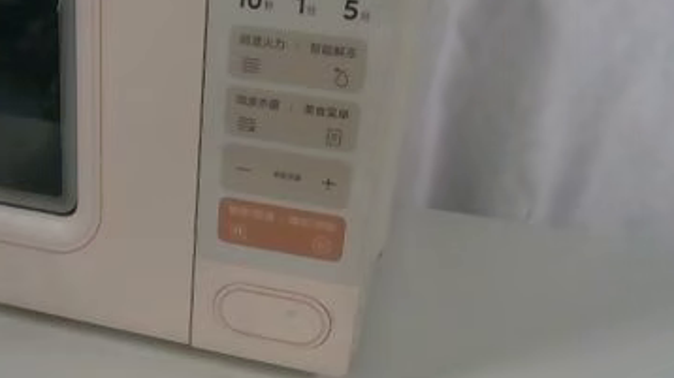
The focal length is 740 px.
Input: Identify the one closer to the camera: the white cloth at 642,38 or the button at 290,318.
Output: The button.
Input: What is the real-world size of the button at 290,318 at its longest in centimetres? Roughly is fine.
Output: About 6 cm.
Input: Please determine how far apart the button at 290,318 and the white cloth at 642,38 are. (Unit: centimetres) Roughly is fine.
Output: About 42 cm.
